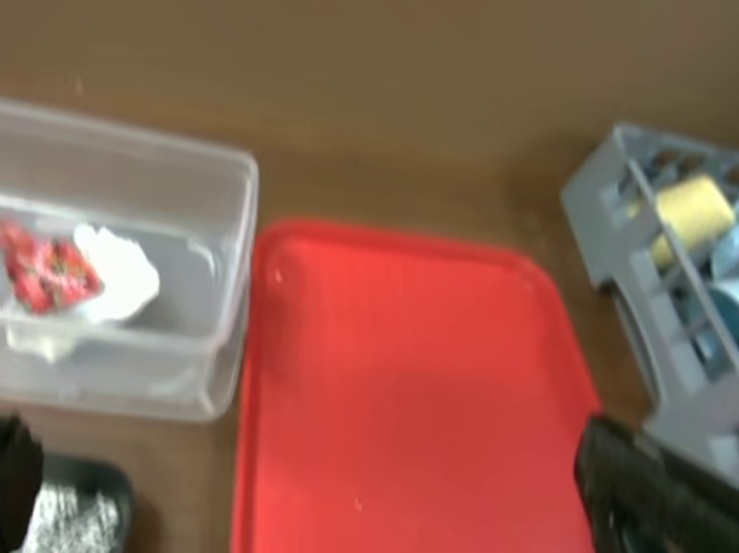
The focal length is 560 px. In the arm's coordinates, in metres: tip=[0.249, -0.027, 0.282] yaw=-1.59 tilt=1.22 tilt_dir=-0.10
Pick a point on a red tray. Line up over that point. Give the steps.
Red tray: at (421, 398)
Going straight down, the gripper lands: below the picture
Error right in the picture ≈ 0.156 m
Error up in the picture ≈ 0.173 m
Picture right, in the arm's axes = (cos(yaw), sin(yaw)) = (cos(-1.59), sin(-1.59)) = (-0.019, -1.000)
Picture up, in the arm's axes = (-sin(yaw), cos(yaw)) = (1.000, -0.019)
Move = error right · picture right + error up · picture up = 0.156 · (-0.019, -1.000) + 0.173 · (1.000, -0.019) = (0.170, -0.159) m
Goal = tip + move = (0.249, -0.027) + (0.170, -0.159) = (0.419, -0.186) m
Distance to move = √(0.170² + (-0.159)²) = 0.233 m
Lined up to begin with (within 0.02 m)? 0.233 ≥ 0.02, so no
